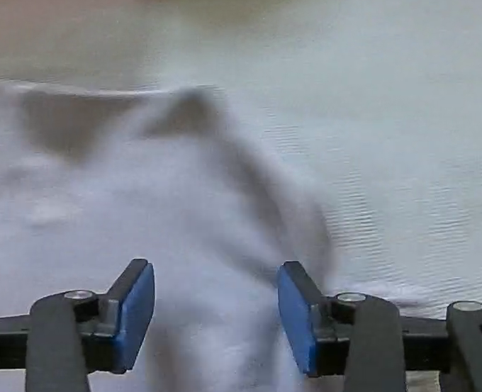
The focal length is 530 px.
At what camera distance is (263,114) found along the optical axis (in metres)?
0.22

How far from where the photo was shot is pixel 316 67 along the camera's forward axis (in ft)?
0.73

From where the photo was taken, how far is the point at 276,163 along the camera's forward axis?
20.1cm

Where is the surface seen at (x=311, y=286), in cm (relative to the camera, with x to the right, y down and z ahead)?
(1.6, 2.1, 11.9)

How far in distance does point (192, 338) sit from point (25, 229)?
0.09 metres

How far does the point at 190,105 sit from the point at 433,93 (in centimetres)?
10.3

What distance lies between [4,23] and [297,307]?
9.77 inches

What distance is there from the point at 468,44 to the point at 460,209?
3.15 inches

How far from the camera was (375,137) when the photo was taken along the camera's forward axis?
20.4 cm

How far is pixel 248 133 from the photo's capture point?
209mm

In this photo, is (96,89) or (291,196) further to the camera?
(96,89)

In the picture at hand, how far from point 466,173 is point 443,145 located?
0.58 inches

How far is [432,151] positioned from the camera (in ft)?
0.65

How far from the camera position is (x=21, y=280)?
0.20 metres

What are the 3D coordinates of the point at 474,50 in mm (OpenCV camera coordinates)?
(105, -63, 213)

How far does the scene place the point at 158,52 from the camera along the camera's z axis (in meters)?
0.24

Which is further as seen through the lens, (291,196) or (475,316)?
(291,196)

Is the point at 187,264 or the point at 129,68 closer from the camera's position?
the point at 187,264

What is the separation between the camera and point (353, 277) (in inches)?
7.15

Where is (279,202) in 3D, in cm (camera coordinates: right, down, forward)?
(1.4, 0.2, 19.3)

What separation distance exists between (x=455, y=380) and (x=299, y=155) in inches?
5.36

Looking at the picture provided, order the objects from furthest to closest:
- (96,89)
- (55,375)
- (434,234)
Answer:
(96,89)
(434,234)
(55,375)

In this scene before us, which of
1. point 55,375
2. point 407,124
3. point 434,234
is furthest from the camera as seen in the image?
point 407,124
